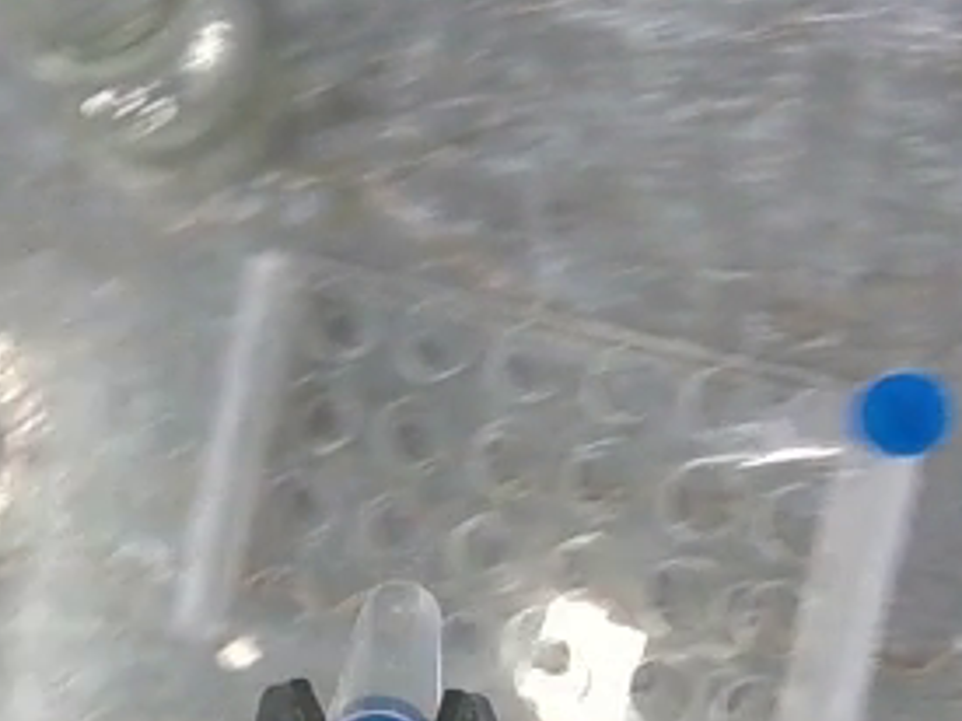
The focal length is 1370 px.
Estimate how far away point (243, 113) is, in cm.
28.0
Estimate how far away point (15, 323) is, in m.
0.29
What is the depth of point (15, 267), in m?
0.29
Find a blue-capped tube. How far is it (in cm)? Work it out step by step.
Pixel: (851, 547)
Edges: (809, 560), (893, 584)
Apparent span = sqrt((893 - 809)**2 + (584 - 560)**2) = 87 px
True span ~ 1.9 cm
Depth = focal length * true span / apparent span = 1370 * 1.9 / 87 = 29.9 cm
